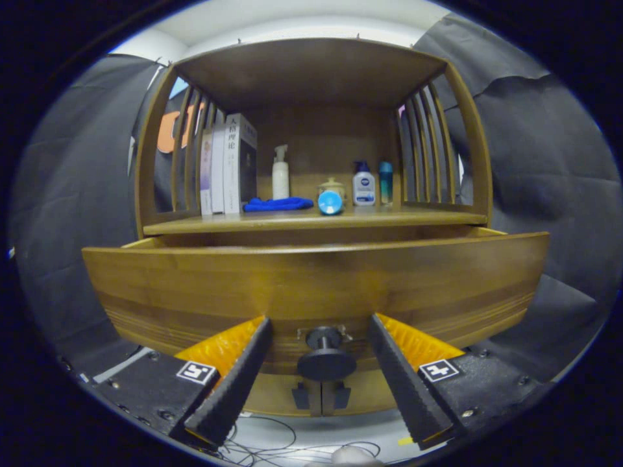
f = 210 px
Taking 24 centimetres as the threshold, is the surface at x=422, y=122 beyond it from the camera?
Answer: Yes
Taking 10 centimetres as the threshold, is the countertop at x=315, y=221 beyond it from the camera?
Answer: Yes
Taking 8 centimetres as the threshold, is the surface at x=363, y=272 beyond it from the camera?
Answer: Yes
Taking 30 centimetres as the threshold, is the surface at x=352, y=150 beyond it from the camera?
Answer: Yes
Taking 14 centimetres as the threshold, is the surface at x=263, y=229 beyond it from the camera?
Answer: Yes
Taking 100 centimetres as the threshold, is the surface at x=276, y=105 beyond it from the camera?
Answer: No
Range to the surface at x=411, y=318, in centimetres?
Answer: 14.1 centimetres from the camera.
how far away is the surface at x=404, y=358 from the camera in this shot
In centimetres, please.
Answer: Around 7.7 centimetres.
